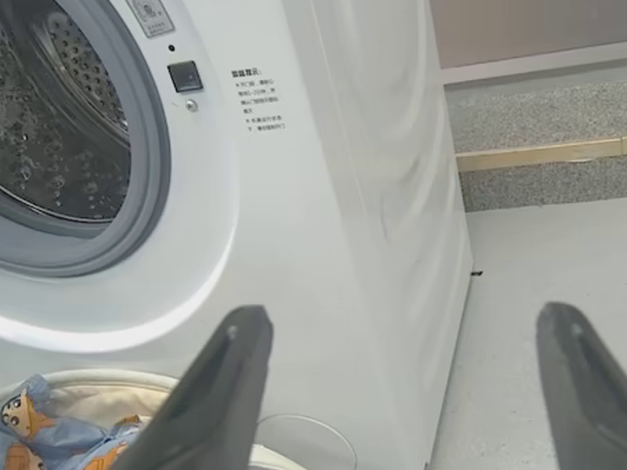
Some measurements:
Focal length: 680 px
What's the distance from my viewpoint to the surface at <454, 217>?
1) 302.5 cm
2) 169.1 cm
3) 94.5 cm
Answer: 3)
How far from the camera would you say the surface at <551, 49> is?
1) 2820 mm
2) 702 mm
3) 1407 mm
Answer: 3)
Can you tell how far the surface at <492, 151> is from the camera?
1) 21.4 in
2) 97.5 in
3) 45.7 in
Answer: 3)
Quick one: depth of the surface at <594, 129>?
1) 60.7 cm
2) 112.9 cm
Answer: 2)
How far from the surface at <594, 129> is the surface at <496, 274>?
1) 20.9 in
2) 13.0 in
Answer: 2)
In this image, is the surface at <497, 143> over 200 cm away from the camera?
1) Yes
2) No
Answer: 2)
